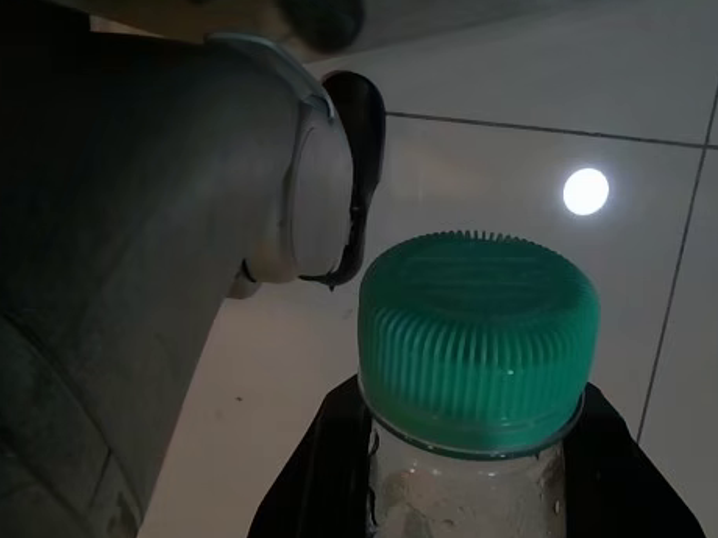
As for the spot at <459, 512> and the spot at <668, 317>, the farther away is the spot at <668, 317>.
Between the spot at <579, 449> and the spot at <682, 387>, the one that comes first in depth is the spot at <579, 449>.
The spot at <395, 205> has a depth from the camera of 61.5cm.
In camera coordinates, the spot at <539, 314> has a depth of 6.7cm.
